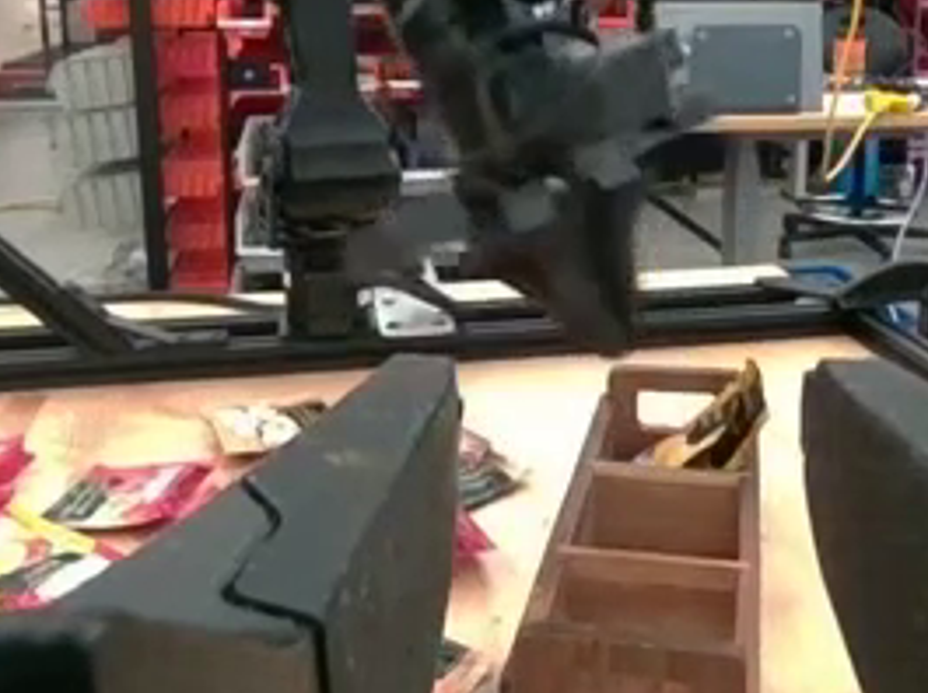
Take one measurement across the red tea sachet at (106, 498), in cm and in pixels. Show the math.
Real size ≈ 6.4 cm
Edges: (53, 501), (186, 494)
Size in pixels = √((186 − 53)² + (501 − 494)²) = 133 px
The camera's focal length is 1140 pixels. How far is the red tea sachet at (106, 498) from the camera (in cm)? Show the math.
Distance from the camera = focal length × real size ÷ size in pixels = 1140 × 6.4 ÷ 133 = 54.9 cm
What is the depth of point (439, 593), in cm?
9.2
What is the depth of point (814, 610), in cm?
48.1
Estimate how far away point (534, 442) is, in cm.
64.2
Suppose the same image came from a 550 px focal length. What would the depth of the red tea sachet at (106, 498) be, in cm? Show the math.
Distance from the camera = focal length × real size ÷ size in pixels = 550 × 6.4 ÷ 133 = 26.5 cm
